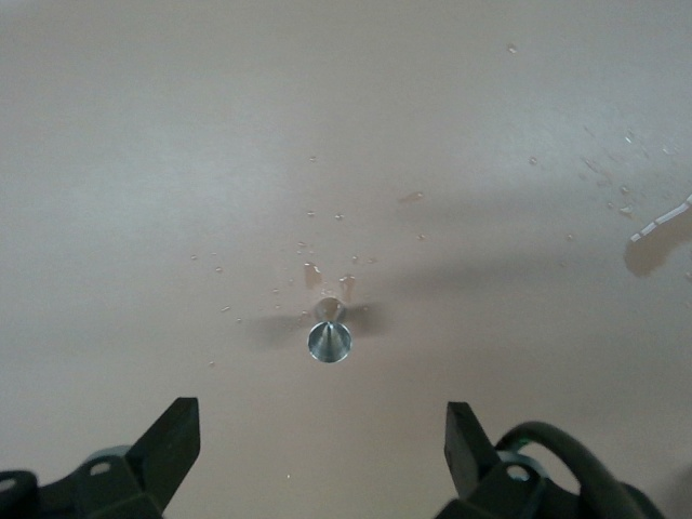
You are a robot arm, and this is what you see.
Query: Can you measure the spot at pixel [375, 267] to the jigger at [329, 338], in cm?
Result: approximately 13.8cm
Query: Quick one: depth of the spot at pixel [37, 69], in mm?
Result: approximately 502mm
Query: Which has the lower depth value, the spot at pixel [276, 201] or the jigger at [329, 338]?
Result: the jigger at [329, 338]
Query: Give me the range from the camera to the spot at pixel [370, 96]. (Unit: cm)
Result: approximately 52.2cm
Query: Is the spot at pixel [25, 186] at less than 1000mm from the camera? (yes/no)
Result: yes
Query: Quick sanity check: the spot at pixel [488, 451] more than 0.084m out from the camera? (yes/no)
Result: yes
